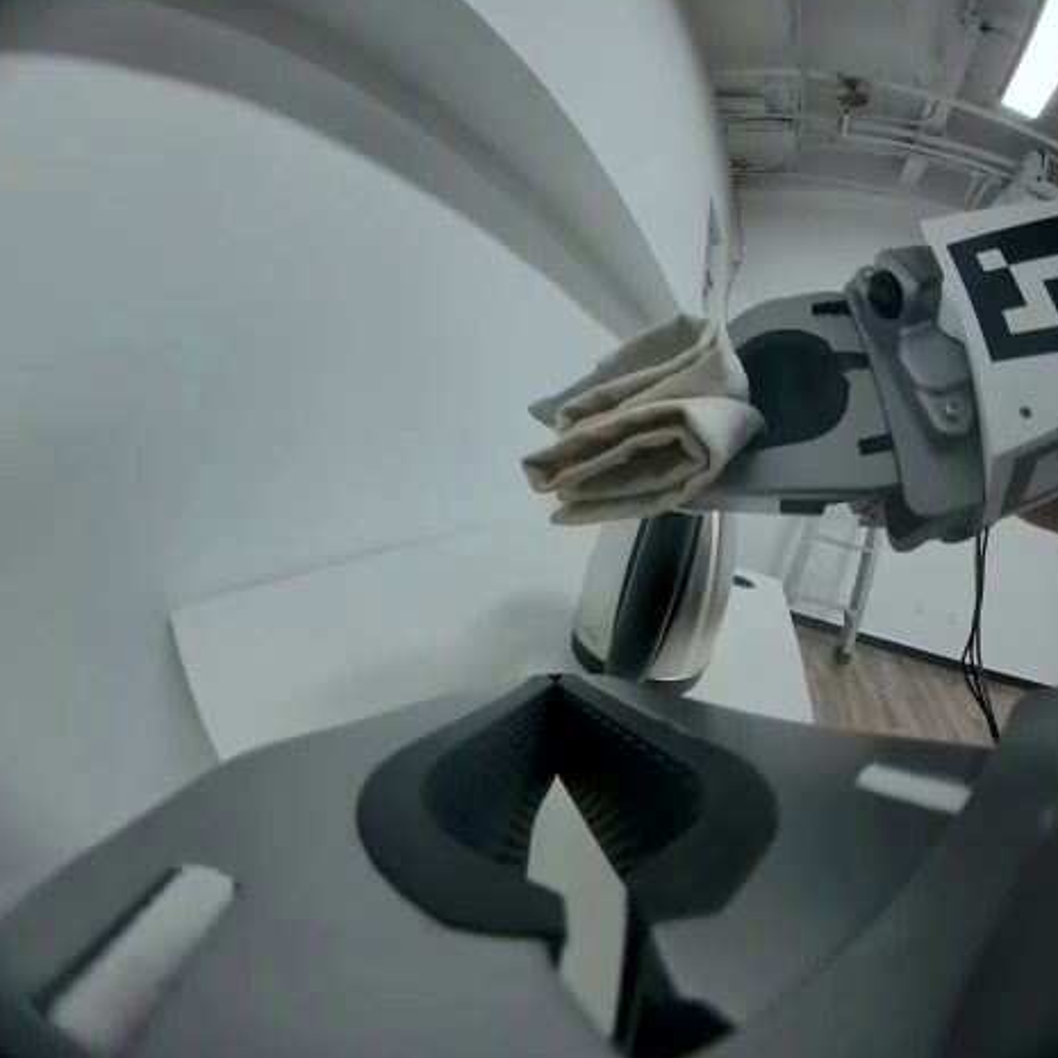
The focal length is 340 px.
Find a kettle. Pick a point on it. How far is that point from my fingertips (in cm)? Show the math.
Where the fingertips would meet: pixel (587, 673), depth ~ 11.0 cm
Kettle: pixel (658, 576), depth ~ 21.0 cm
Forward = object depth - fingertip depth = 21.0 - 11.0 = 10.0 cm
Right of the fingertips ~ 5.1 cm
Down from the fingertips ~ -1.5 cm
Total distance = sqrt(forward**2 + right**2 + down**2) = sqrt(10.0**2 + 5.1**2 + (-1.5)**2) = 11.3 cm
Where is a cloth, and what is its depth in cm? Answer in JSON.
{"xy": [658, 419], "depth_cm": 10.4}
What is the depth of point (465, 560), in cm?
51.7
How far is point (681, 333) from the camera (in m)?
0.11
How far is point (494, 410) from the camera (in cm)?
61.6
